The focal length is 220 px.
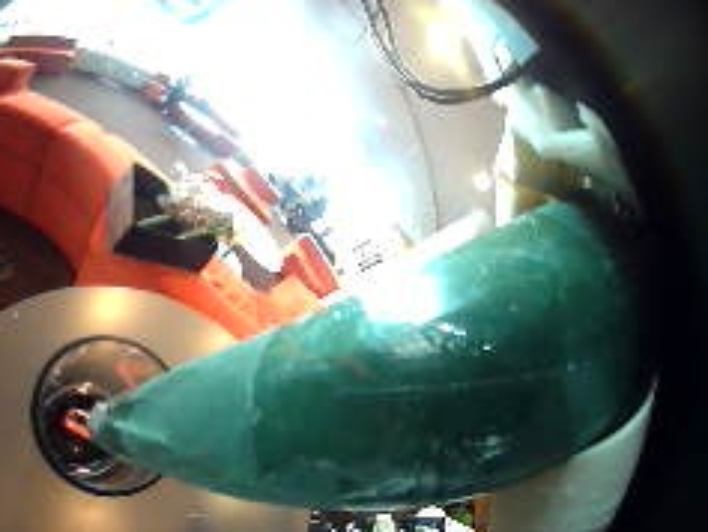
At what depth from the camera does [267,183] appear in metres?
3.673

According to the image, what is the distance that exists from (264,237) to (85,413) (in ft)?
7.364

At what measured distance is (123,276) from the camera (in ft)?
1.460

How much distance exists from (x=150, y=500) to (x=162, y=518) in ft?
0.133

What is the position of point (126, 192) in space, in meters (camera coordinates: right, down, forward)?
(-0.650, -0.291, 0.460)

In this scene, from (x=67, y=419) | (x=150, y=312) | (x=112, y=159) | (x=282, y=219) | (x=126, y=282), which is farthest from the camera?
(x=282, y=219)

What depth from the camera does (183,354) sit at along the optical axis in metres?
0.361

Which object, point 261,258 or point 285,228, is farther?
point 285,228

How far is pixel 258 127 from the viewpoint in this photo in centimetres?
403.6

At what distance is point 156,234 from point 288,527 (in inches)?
35.90

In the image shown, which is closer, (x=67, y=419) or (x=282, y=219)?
(x=67, y=419)

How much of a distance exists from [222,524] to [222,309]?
0.721 m

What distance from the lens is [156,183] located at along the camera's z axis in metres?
0.663

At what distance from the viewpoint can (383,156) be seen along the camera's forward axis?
15.353 ft

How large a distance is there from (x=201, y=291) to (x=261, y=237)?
1.522 meters

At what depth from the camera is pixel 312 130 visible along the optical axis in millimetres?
4386

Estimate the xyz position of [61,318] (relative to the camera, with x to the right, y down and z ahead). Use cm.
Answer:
(-45.2, 4.7, 14.3)

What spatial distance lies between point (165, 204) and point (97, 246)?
1.038 feet

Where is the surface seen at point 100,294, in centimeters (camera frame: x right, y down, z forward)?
(-46.5, 2.0, 23.9)

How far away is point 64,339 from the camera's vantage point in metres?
0.134

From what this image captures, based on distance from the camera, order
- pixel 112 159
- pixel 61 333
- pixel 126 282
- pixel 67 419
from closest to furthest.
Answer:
pixel 67 419, pixel 61 333, pixel 126 282, pixel 112 159

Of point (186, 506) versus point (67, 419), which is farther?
point (186, 506)

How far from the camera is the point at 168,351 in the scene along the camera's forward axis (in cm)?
32.9
